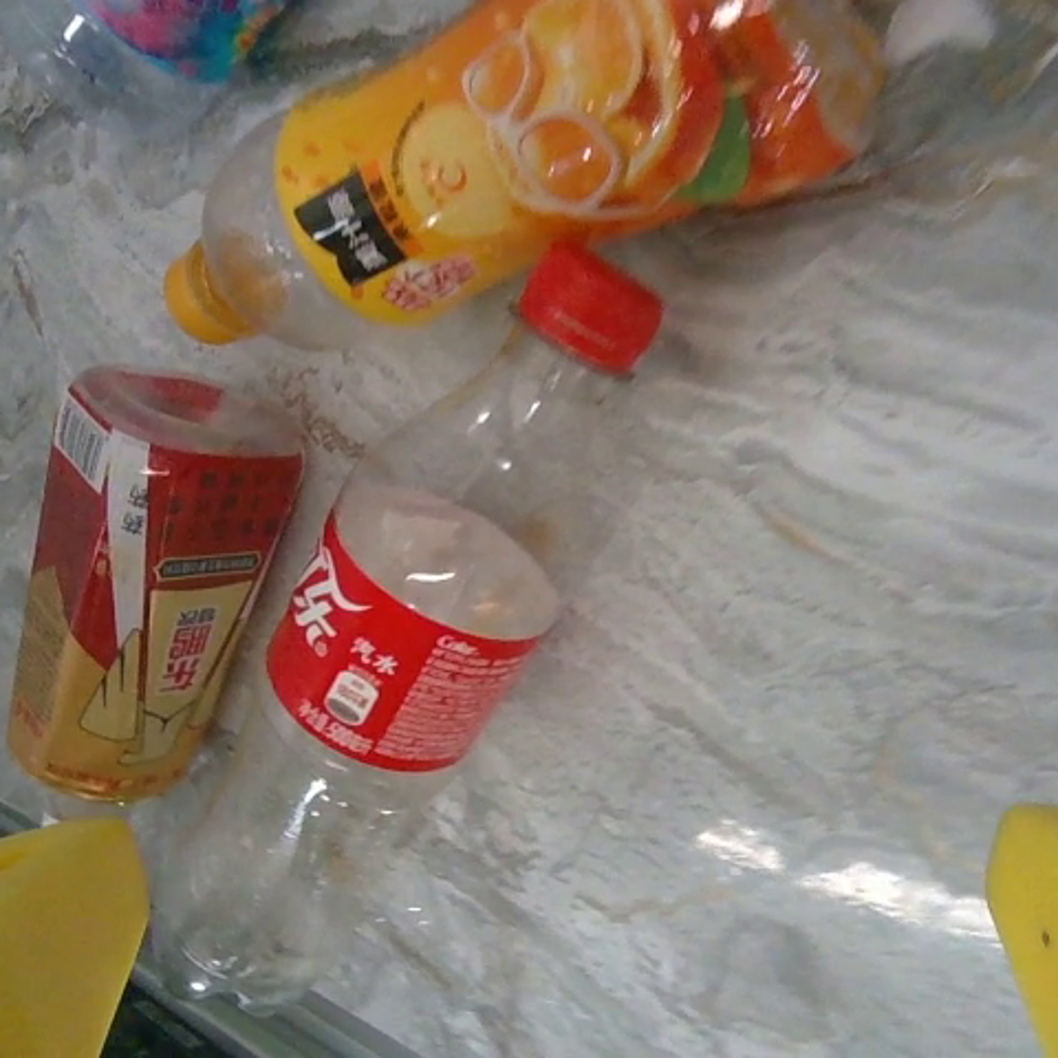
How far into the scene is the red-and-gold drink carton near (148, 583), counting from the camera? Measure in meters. ~0.259 meters
